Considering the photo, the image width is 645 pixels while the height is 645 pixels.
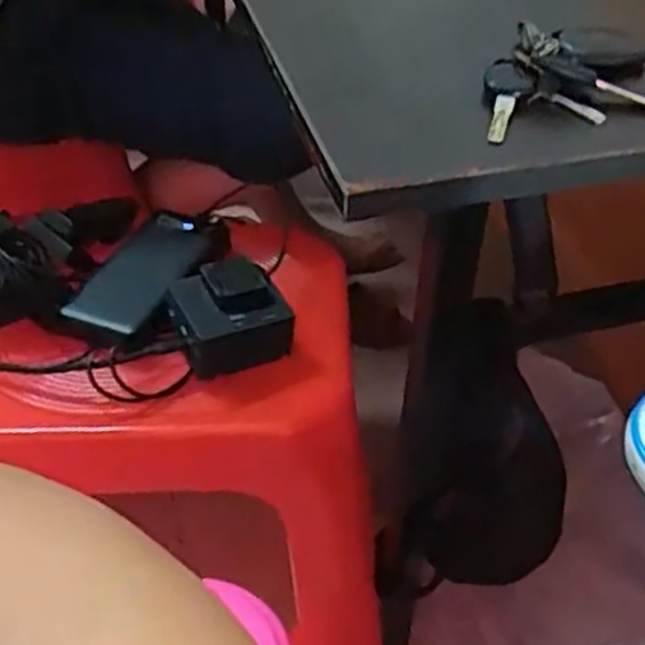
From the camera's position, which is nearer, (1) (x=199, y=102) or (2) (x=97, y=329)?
(2) (x=97, y=329)

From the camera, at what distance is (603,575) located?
761 millimetres

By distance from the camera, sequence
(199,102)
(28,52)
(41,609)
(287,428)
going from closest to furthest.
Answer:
(41,609) < (287,428) < (28,52) < (199,102)

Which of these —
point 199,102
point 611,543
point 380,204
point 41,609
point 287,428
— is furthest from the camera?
point 199,102

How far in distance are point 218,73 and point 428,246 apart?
40.7 cm

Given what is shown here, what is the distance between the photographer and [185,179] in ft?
3.043

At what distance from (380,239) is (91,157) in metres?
0.685

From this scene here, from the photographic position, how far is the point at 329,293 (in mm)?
712

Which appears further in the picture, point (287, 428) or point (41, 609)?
point (287, 428)

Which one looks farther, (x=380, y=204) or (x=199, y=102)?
(x=199, y=102)

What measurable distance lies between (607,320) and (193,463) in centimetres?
34.5

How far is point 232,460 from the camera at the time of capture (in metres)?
0.642

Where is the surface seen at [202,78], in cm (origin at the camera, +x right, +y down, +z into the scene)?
(-12.5, -25.7, 88.9)

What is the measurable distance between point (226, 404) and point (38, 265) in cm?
19.3

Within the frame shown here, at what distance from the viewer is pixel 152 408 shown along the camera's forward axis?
0.630m

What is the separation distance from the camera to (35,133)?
0.934 meters

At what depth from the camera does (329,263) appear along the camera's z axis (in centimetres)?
74.3

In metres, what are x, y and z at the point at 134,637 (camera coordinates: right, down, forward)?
(-0.056, 0.095, 0.259)

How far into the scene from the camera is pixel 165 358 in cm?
65.7

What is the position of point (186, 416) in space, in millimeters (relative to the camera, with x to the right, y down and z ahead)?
(-99, 69, 631)

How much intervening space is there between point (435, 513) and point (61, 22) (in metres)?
0.597

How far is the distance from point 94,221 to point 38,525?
515 mm

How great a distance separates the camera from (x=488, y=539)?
30.64 inches
